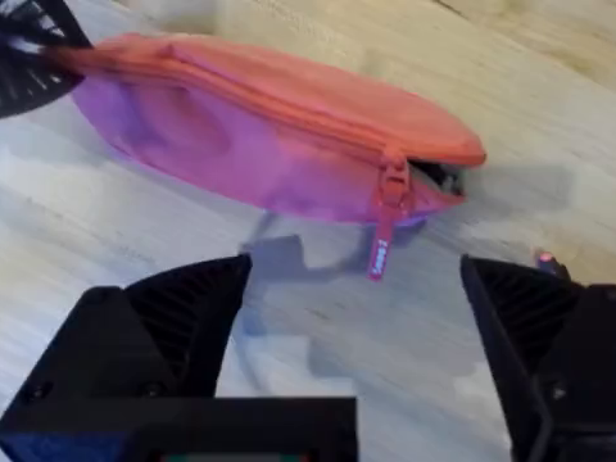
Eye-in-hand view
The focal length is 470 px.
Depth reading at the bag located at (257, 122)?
approx. 8.8 in
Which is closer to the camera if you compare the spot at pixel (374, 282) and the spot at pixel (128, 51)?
the spot at pixel (128, 51)
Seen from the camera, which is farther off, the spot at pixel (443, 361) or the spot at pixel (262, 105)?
the spot at pixel (443, 361)
